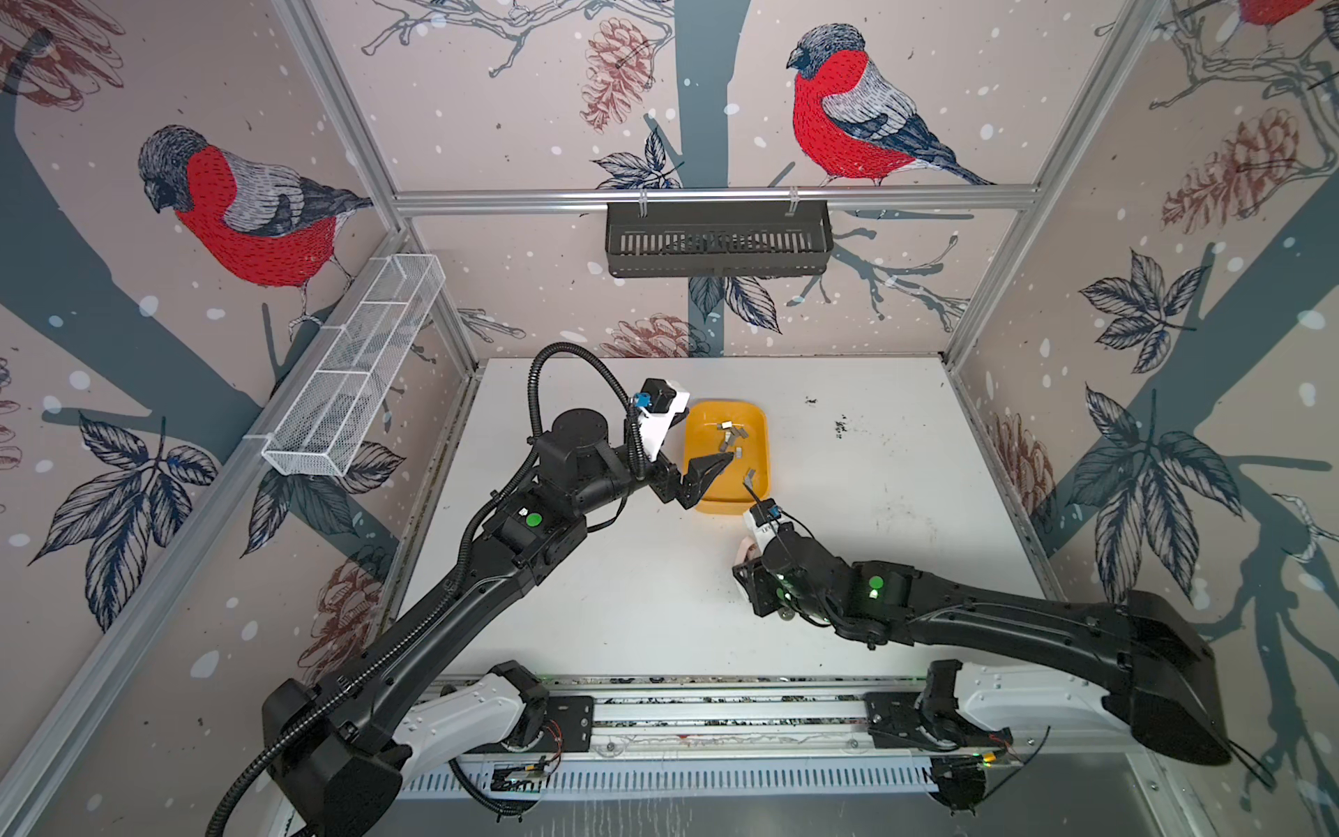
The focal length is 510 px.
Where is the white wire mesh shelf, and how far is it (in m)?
(397, 289), 0.929 m
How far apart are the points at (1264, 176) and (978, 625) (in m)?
0.587
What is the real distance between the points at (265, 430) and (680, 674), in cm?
68.5
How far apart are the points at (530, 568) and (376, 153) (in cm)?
80.0
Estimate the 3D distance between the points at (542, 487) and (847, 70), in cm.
79.7
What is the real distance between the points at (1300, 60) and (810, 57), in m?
0.555
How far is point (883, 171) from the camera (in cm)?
93.5
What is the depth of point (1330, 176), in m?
0.501
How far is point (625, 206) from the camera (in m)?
0.929
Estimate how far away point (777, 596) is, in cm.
67.6
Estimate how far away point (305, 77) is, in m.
0.763
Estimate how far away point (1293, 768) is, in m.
0.571
